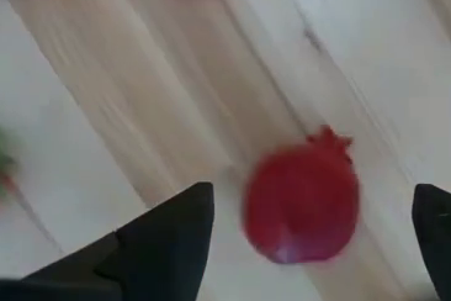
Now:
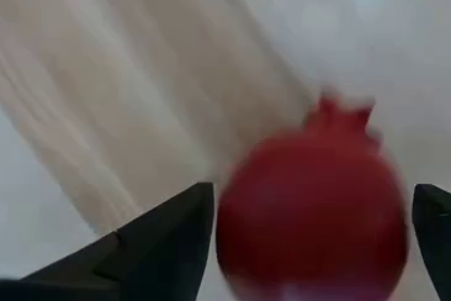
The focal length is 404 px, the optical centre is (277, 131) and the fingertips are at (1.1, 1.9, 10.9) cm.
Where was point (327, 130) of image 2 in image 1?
[320, 151]
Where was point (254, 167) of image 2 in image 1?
[267, 171]
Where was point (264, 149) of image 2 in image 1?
[275, 159]
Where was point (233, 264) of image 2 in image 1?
[250, 225]
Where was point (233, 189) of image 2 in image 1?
[252, 184]
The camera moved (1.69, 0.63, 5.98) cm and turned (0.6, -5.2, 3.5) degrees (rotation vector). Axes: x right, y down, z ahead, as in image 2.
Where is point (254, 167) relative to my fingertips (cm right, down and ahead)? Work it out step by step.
Match in image 1: (267, 171)
Lens distortion: small
Without the rotation = (267, 171) rotated by (-0.6, 5.2, -3.5) degrees = (306, 175)
Parallax in x = 306 − 254 = 52 px
Pixels from centre = 306 − 277 = 29 px
Depth = (focal length × move right − pixels from centre × move ahead) / parallax = (404 × 1.69 − 29 × 5.98) / 52 = (682.76 − 173.42) / 52 = 509.34 / 52 = 9.8 cm
Right of the camera = (x − centre x) × depth / focal length = (254 − 277) × 9.8 / 404 = -0.6 cm
Down from the camera = (y − centre y) × depth / focal length = (167 − 131) × 9.8 / 404 = 0.9 cm
From the fingertips = (right, down, depth) − fingertips = (-0.6, 0.9, 9.8) − (1.1, 1.9, 10.9) = (-1.7, -1.0, -1.1) cm
Would closing now pinch that exact spot? maybe
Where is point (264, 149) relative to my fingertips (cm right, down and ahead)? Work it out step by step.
Match in image 1: (275, 159)
Lens distortion: small
Without the rotation = (275, 159) rotated by (-0.6, 5.2, -3.5) degrees = (314, 162)
Parallax in x = 314 − 264 = 50 px
Pixels from centre = 314 − 277 = 37 px
Depth = (focal length × move right − pixels from centre × move ahead) / parallax = (404 × 1.69 − 37 × 5.98) / 50 = (682.76 − 221.26) / 50 = 461.5 / 50 = 9.2 cm
Right of the camera = (x − centre x) × depth / focal length = (264 − 277) × 9.2 / 404 = -0.3 cm
Down from the camera = (y − centre y) × depth / focal length = (149 − 131) × 9.2 / 404 = 0.4 cm
From the fingertips = (right, down, depth) − fingertips = (-0.3, 0.4, 9.2) − (1.1, 1.9, 10.9) = (-1.4, -1.5, -1.7) cm
Would closing now pinch that exact spot? no
